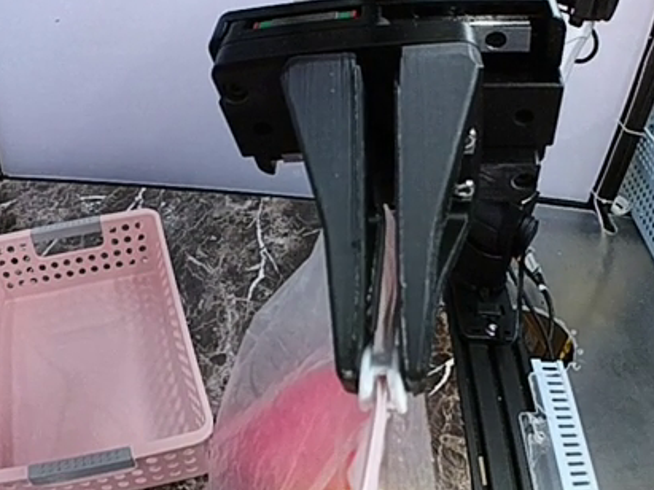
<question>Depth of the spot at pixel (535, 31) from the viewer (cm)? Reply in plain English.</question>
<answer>In camera coordinates, the spot at pixel (535, 31) has a depth of 13.8 cm.</answer>
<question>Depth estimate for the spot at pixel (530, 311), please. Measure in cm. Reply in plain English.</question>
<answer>The distance from the camera to the spot at pixel (530, 311) is 61.0 cm.</answer>
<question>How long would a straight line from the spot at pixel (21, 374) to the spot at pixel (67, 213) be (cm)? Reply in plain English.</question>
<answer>The real-world distance between the spot at pixel (21, 374) and the spot at pixel (67, 213) is approximately 27.6 cm.</answer>
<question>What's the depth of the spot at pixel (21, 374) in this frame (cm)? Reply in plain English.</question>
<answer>The spot at pixel (21, 374) lies at roughly 48.1 cm from the camera.</answer>
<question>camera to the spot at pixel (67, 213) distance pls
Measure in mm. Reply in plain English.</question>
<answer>The camera sees the spot at pixel (67, 213) at a depth of 692 mm.</answer>
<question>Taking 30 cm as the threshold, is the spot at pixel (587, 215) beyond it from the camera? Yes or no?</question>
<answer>yes</answer>
